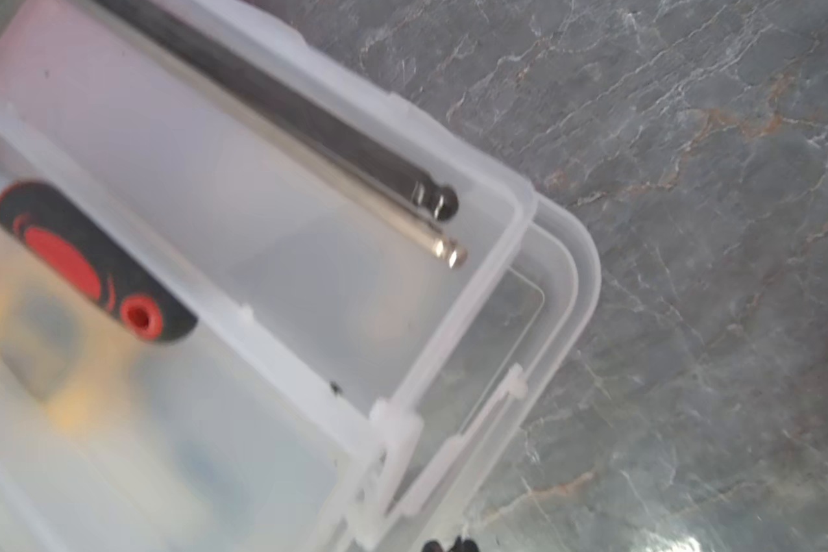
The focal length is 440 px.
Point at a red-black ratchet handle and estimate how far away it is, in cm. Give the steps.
Location: (36, 213)
Edge pixels: (6, 189), (183, 336)
Span in pixels = sqrt((183 - 6)**2 + (336 - 189)**2) = 230 px
Physical span ~ 6.0 cm
Distance from the camera = focal length * physical span / span in pixels = 440 * 6.0 / 230 = 11.5 cm
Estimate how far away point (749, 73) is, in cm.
20.9
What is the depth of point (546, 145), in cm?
22.5
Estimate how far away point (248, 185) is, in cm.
11.8
